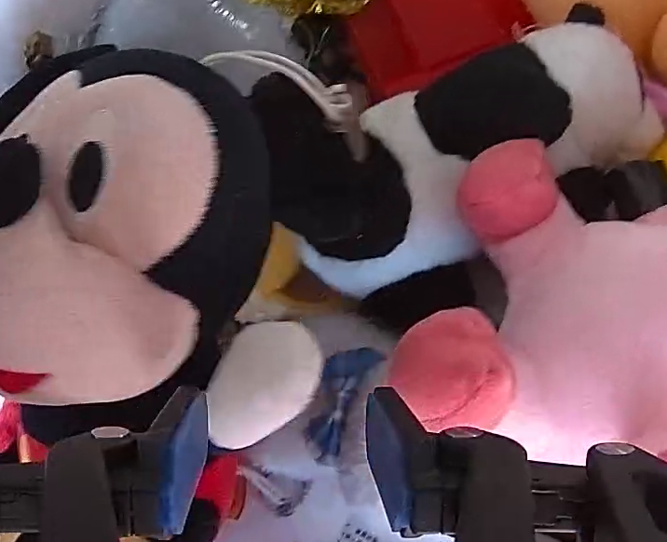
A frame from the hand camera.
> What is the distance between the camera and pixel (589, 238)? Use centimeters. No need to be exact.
23 centimeters
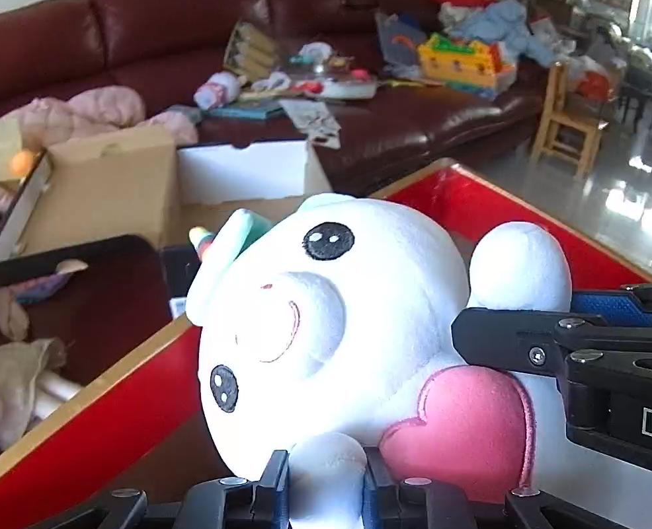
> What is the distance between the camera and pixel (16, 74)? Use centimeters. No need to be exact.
101 centimeters
